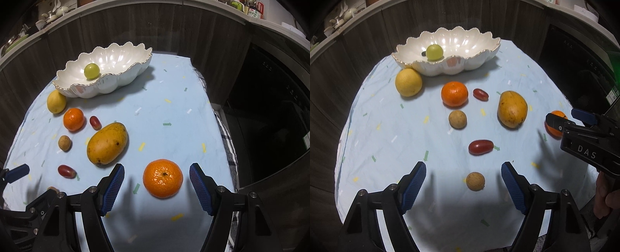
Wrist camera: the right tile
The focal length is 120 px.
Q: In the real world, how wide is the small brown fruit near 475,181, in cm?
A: 2.2
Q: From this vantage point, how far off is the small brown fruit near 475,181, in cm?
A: 12.6
